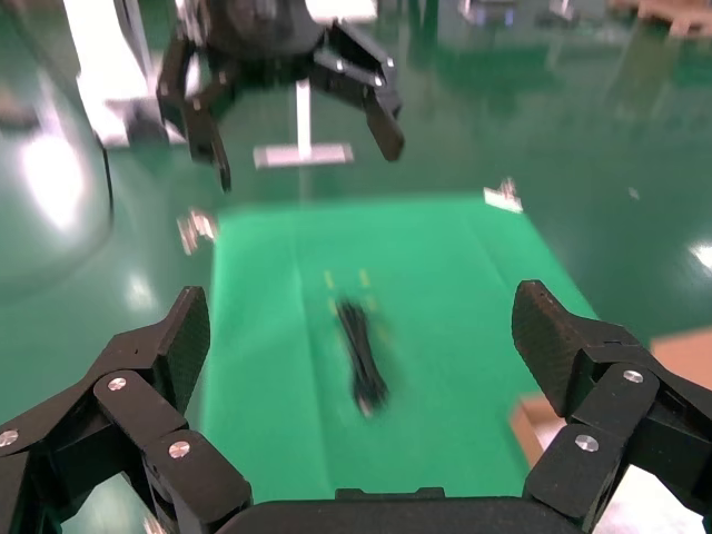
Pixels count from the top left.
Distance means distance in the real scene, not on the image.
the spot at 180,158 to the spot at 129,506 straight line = 72.6 centimeters
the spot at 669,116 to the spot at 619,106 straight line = 12.7 centimeters
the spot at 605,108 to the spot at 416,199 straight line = 76.0 centimeters
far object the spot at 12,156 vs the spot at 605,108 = the spot at 605,108
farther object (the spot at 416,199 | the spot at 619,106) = the spot at 619,106
